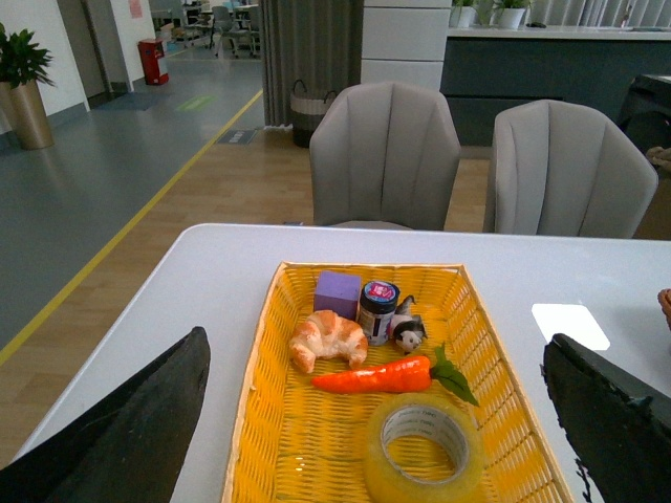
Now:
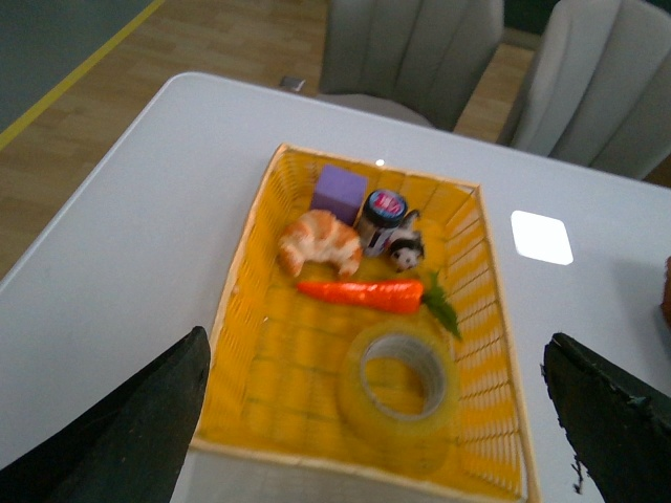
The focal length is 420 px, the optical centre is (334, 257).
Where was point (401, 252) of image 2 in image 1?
[403, 334]
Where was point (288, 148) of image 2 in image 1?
[288, 265]
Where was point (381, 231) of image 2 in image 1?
[379, 316]
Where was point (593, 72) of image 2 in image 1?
[548, 162]
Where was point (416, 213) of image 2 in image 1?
[411, 298]
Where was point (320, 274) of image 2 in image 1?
[332, 367]
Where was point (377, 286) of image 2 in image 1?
[387, 367]
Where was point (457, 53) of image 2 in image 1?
[427, 170]
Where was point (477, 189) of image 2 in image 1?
[461, 267]
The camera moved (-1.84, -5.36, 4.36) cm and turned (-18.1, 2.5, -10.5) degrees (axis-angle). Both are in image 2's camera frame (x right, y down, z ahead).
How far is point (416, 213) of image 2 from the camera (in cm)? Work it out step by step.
In image 1: (411, 298)
Lens distortion: small
With the camera's turn undone = (411, 298) rotated by (18.1, -2.5, 10.5) degrees = (397, 177)
Shift in y = 177 − 213 = -36 px
Pixels from centre = 177 − 257 = -80 px
Depth = (focal length × move down − pixels from centre × move ahead) / shift = (420 × (-5.36) − (-80) × 4.36) / (-36) = (-2251.2 − (-348.8)) / (-36) = -1902.4 / (-36) = 52.8 cm
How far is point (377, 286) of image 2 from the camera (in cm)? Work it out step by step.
In image 1: (387, 367)
Lens distortion: small
With the camera's turn undone = (387, 367) rotated by (18.1, -2.5, 10.5) degrees = (359, 238)
Shift in y = 238 − 286 = -48 px
Pixels from centre = 238 − 257 = -19 px
Depth = (focal length × move down − pixels from centre × move ahead) / shift = (420 × (-5.36) − (-19) × 4.36) / (-48) = (-2251.2 − (-82.84)) / (-48) = -2168.36 / (-48) = 45.2 cm
